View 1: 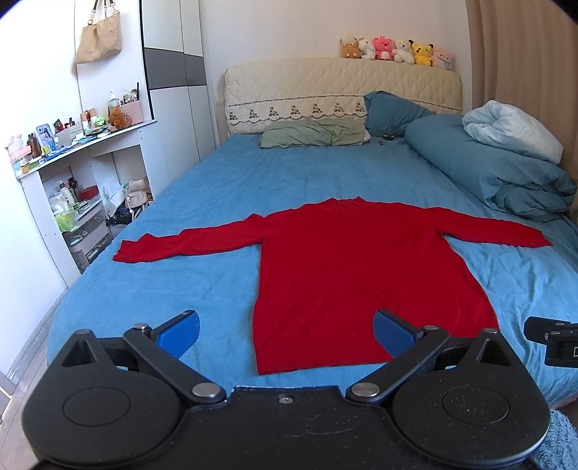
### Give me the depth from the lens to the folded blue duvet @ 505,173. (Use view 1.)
approximately 618 mm

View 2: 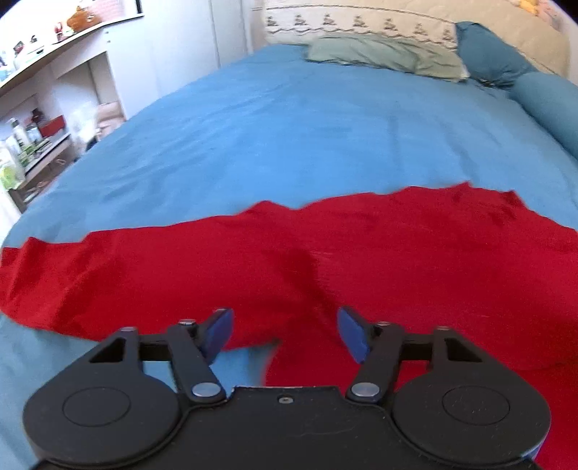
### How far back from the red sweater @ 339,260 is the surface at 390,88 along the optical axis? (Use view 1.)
approximately 961 mm

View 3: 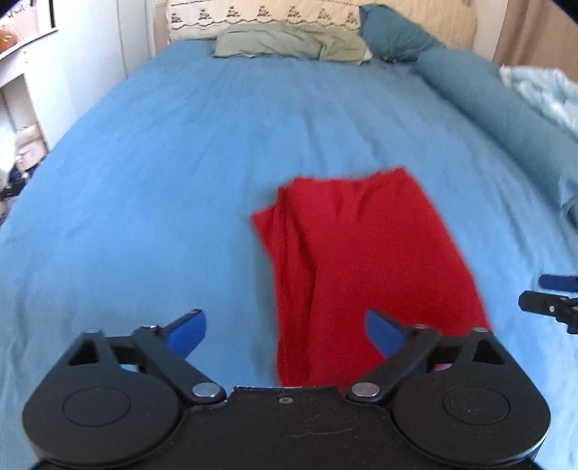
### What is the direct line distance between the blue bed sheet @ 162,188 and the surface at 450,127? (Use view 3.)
approximately 715 mm

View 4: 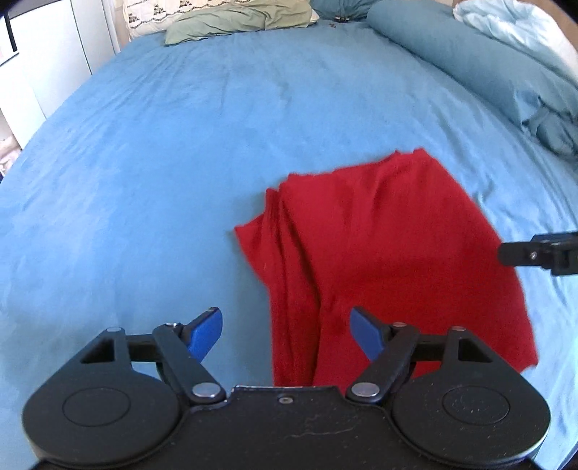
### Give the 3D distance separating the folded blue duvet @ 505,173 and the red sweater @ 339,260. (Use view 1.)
approximately 660 mm

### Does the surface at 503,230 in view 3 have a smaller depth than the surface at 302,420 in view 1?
nope

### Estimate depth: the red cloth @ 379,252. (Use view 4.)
approximately 217 mm

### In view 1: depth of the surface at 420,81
approximately 1431 mm

